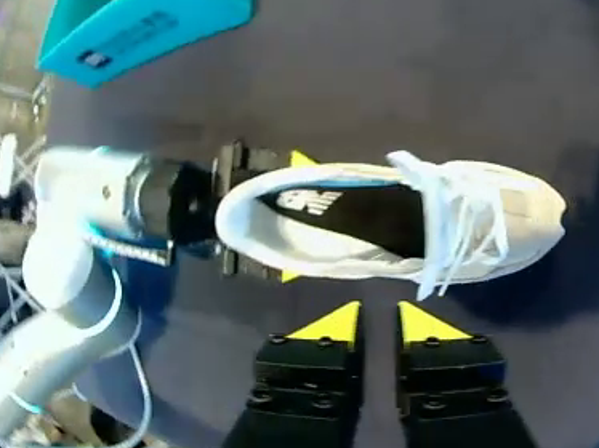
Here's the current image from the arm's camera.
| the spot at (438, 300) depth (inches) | 12.0 |
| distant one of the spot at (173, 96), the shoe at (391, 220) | spot at (173, 96) |
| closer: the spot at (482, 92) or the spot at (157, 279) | spot at (482, 92) |
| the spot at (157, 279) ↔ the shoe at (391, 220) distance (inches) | 13.4 |
